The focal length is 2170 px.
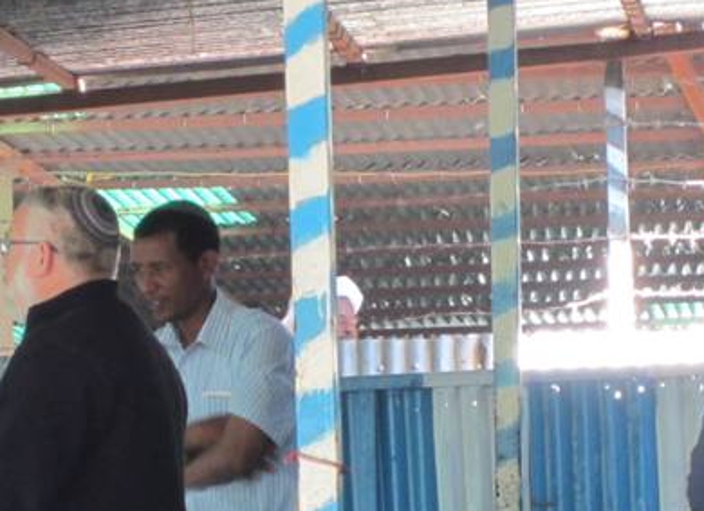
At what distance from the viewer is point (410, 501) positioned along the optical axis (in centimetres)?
834

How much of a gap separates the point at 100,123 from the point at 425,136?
2019mm

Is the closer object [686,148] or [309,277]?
[309,277]

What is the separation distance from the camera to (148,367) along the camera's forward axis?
4.92m

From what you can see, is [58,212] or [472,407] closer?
[58,212]

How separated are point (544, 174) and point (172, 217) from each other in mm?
7774

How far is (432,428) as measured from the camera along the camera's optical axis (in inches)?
329

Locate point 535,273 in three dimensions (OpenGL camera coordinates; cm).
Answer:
(139, -14, -1639)

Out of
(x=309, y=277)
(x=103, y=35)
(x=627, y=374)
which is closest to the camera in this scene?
(x=309, y=277)

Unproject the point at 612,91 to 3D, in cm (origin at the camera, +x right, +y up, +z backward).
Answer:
(125, 79, -1046)

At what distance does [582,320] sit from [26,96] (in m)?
7.58

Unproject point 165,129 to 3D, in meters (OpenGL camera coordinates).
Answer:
(-1.12, 0.76, -13.08)

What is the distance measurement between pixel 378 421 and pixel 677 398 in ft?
3.80

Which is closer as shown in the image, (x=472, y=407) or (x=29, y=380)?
(x=29, y=380)

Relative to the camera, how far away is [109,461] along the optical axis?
4.77 m

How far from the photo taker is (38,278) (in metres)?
4.91

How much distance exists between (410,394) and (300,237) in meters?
3.75

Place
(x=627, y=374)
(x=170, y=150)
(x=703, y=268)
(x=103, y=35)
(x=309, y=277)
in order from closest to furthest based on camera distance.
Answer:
(x=309, y=277)
(x=627, y=374)
(x=103, y=35)
(x=170, y=150)
(x=703, y=268)

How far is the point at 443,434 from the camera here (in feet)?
27.4

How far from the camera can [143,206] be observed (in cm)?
1448

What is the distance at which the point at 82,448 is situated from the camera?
15.5 ft

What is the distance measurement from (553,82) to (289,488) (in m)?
6.74

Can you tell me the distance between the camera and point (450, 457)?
27.3 feet
